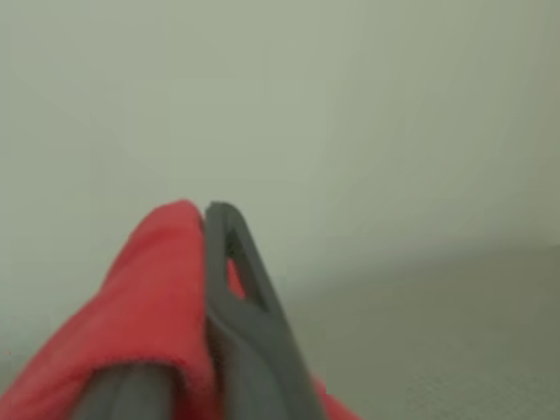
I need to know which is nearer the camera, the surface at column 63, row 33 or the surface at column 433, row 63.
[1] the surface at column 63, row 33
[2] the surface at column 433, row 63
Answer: [1]
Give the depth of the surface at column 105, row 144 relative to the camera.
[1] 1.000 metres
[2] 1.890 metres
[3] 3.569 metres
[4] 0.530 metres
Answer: [4]
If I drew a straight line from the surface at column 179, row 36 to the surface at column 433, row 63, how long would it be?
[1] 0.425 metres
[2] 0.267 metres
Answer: [2]
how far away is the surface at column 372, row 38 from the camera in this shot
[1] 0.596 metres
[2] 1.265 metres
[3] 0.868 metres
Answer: [1]
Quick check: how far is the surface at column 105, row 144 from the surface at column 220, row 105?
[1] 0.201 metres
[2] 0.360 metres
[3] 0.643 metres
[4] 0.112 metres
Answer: [4]
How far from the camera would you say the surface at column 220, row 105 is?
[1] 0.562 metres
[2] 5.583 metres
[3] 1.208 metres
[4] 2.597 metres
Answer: [1]
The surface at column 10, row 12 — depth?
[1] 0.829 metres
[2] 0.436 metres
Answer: [2]
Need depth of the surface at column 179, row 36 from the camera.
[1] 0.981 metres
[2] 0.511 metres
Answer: [2]
